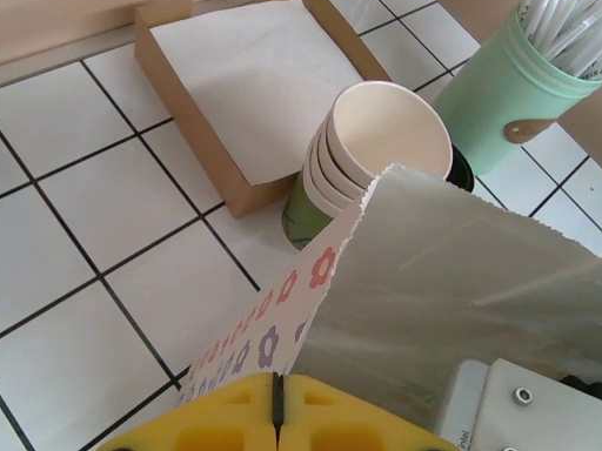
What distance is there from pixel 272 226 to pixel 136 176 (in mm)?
129

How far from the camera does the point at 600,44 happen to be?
376mm

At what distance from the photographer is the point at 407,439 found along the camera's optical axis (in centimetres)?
6.8

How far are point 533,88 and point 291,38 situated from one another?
0.244 m

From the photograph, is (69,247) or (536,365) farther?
(69,247)

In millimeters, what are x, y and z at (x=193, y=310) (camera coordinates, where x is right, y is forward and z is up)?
(-87, 370, -69)

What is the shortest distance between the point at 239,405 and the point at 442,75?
0.608 m

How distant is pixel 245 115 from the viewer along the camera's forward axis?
0.436 meters

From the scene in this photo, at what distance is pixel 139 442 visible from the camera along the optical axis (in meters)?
0.065

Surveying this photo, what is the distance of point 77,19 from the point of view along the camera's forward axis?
17.34 inches

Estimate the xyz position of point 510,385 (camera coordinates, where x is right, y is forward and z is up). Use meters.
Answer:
(0.067, 0.152, -0.051)

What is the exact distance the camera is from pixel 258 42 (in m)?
0.480

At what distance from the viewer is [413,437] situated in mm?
68

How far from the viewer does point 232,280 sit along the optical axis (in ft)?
1.288

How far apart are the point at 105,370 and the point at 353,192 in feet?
0.719

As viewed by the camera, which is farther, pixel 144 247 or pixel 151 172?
pixel 151 172

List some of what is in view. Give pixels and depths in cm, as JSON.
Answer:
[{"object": "bag", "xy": [462, 285], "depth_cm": 18.1}]

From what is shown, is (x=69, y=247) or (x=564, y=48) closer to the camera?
(x=69, y=247)
